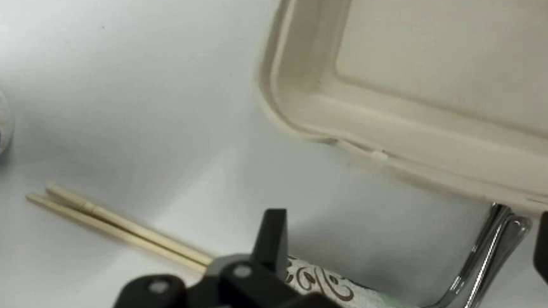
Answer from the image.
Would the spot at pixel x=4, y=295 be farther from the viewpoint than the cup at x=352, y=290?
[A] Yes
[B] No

A

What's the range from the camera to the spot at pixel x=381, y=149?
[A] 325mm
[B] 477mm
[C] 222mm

C

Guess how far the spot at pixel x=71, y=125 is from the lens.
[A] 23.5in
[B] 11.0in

B

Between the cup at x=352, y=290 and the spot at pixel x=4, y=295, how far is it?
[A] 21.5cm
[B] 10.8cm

A

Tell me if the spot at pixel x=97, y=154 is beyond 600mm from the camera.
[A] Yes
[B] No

B

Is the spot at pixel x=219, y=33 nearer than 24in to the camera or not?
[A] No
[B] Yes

B

